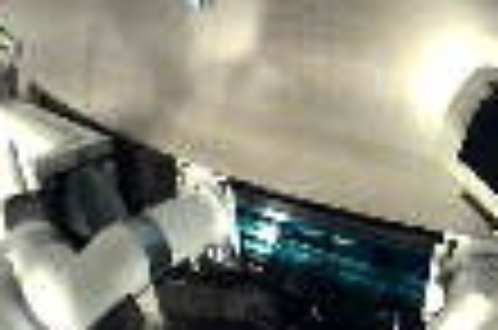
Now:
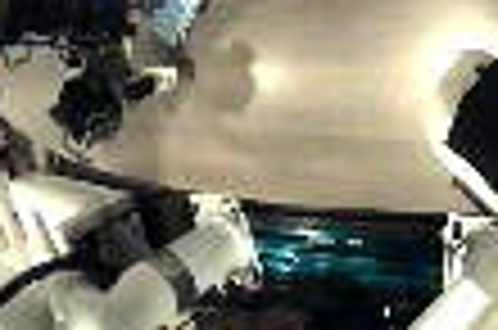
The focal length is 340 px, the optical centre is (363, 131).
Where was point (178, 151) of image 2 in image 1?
[182, 117]
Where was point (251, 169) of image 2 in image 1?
[254, 151]
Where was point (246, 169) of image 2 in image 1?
[250, 150]
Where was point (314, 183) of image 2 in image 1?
[317, 176]
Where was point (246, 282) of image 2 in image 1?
[220, 259]
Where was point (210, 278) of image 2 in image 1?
[184, 249]
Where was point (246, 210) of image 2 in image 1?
[234, 186]
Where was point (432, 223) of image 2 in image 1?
[426, 236]
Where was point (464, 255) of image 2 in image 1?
[451, 273]
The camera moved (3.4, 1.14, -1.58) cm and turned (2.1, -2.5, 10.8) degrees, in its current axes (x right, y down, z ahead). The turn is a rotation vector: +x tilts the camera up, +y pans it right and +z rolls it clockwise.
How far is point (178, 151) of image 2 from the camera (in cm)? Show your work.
Match in image 1: (182, 117)
Lens distortion: too large to triangulate
Depth ≈ 45.2 cm
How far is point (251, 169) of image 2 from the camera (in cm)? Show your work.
Match in image 1: (254, 151)
Lens distortion: small
With the camera's turn undone = (254, 151) rotated by (-2.1, 2.5, -10.8) degrees = (276, 182)
Disparity in x = 276 - 251 = 25 px
Pixels from centre = 276 - 363 = -87 px
Depth = (focal length * move right - pixels from centre * move ahead) / disparity = (340 * 3.4 - (-87) * (-1.58)) / 25 = (1156 - 137.46) / 25 = 1018.54 / 25 = 40.7 cm
